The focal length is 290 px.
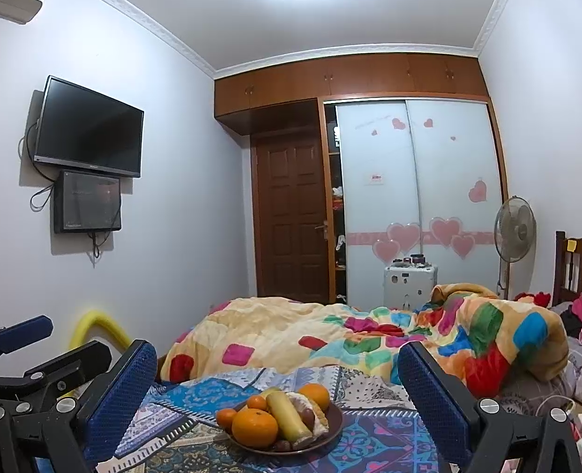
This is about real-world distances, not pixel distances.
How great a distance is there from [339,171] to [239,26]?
1.502 metres

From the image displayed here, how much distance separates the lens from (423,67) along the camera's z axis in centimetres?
204.7

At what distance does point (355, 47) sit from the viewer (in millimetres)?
2185

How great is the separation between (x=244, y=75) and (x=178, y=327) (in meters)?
2.353

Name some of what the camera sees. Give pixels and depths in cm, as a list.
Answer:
- brown door (291, 217): 304.8 cm
- white case (410, 285): 179.4 cm
- standing fan (515, 231): 144.7 cm

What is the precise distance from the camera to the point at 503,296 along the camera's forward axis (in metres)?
1.729

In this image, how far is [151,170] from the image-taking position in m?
1.735

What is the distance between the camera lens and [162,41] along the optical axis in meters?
1.748

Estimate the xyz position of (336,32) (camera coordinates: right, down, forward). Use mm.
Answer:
(410, -1761, 2011)

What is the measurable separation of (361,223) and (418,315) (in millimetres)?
1193

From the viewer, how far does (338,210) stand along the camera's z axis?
236.3 centimetres

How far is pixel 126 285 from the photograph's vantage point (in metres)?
1.462

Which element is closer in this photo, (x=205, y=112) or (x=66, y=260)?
(x=66, y=260)

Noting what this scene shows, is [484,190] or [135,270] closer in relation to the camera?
[135,270]

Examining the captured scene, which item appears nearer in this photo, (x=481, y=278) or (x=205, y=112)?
(x=481, y=278)

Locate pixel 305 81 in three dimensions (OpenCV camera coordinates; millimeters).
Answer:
(147, -1406, 2343)

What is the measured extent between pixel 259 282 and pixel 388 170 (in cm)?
181.9

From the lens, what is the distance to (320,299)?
289.6 cm
